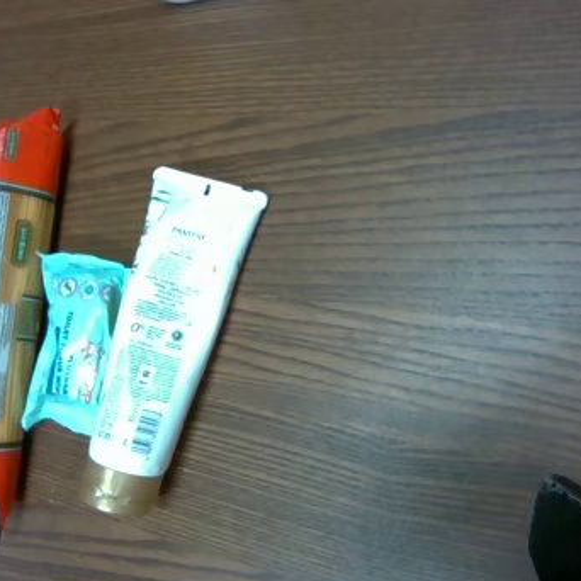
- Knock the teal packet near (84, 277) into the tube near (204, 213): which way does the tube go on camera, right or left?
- right
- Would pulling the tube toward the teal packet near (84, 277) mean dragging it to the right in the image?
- no
